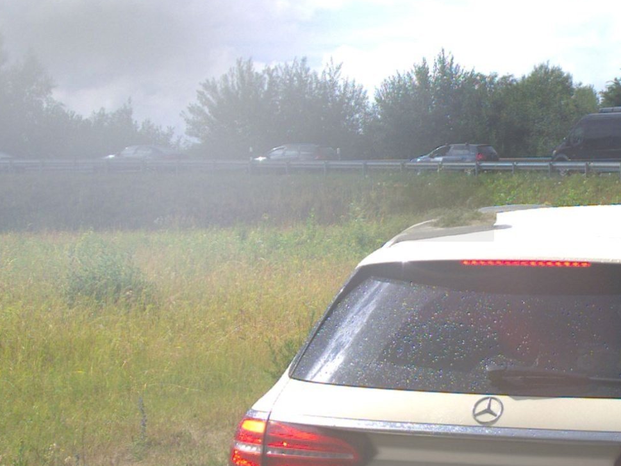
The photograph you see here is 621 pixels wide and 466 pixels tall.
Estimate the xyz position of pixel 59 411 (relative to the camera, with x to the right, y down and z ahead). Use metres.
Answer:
(-1.76, 1.24, 15.41)

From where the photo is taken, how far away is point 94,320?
868 inches

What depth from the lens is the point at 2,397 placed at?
15.9 metres

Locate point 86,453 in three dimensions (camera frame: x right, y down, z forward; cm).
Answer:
(-135, 132, 1328)

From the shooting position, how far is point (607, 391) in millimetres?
5320

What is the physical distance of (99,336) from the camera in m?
21.2

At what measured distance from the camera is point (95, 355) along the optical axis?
20595mm

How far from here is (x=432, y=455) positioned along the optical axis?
5538mm

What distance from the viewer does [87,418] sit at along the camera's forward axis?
15058 millimetres

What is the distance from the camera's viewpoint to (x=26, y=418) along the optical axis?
15100 mm

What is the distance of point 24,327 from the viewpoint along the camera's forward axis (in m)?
20.2

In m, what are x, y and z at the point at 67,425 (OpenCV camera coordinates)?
(-1.63, 1.29, 14.75)
